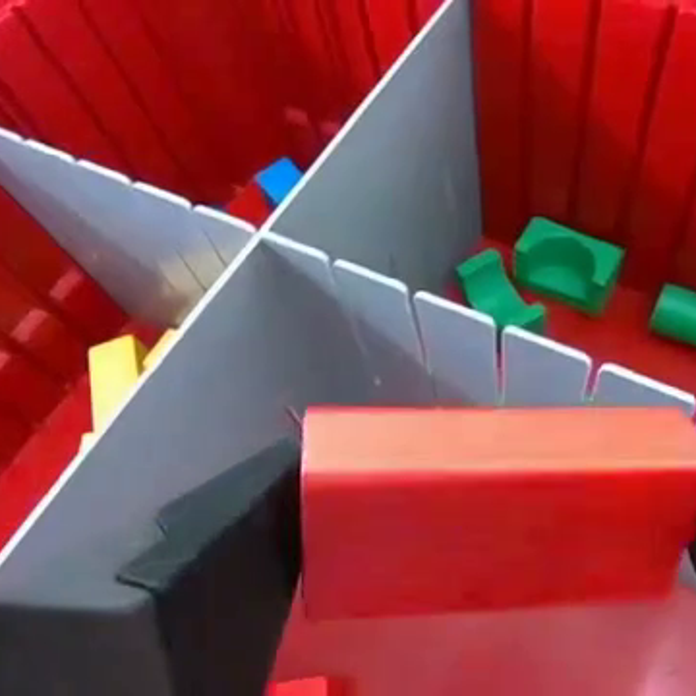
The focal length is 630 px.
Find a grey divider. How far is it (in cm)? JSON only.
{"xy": [381, 205], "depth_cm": 28.5}
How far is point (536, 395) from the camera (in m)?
0.211
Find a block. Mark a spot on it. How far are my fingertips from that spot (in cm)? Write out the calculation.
Where the fingertips would meet: at (495, 463), depth ≈ 11.0 cm
Block: at (484, 509), depth ≈ 8.7 cm
Ahead = object depth - fingertip depth = 8.7 - 11.0 = -2.3 cm
Right of the fingertips ≈ -0.4 cm
Down from the fingertips ≈ 0.3 cm
Distance = sqrt(ahead^2 + right^2 + down^2) = sqrt((-2.3)^2 + (-0.4)^2 + 0.3^2) = 2.4 cm
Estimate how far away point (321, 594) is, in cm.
9.1
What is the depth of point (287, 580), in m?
0.089
